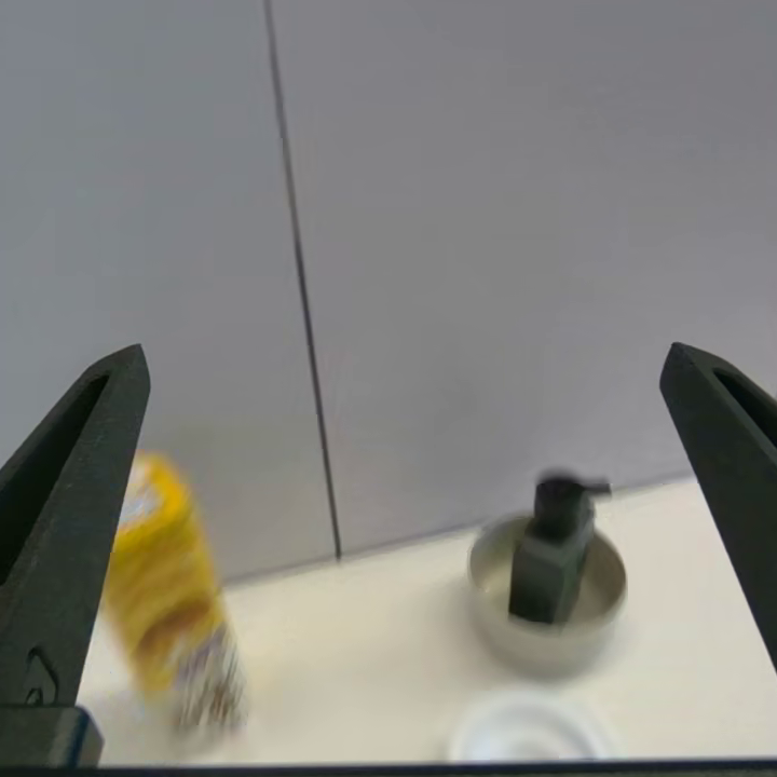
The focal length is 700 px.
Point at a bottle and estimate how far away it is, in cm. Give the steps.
Location: (553, 553)
Edge pixels: (530, 623), (576, 474)
Span in the image = √((576 − 530)² + (623 − 474)²) = 156 px
Actual span ≈ 11.2 cm
Depth = focal length × actual span / span in the image = 700 × 11.2 / 156 = 50.3 cm
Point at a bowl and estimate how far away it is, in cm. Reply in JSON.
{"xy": [549, 636], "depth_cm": 48.4}
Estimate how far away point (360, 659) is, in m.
0.529
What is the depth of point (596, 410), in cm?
58.3
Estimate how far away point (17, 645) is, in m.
0.071
